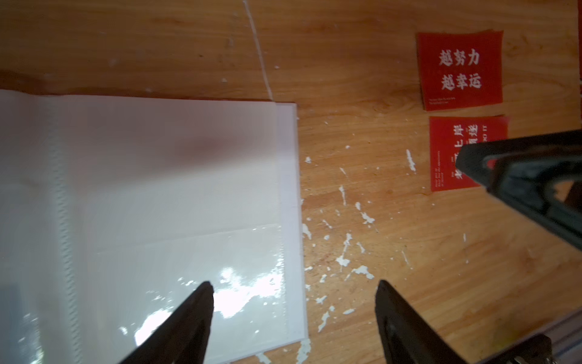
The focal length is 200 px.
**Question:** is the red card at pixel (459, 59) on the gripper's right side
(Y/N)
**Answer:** Y

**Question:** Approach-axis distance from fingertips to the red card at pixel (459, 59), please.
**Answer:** 259 millimetres

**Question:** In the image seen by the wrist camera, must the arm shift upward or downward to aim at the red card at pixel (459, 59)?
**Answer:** Up

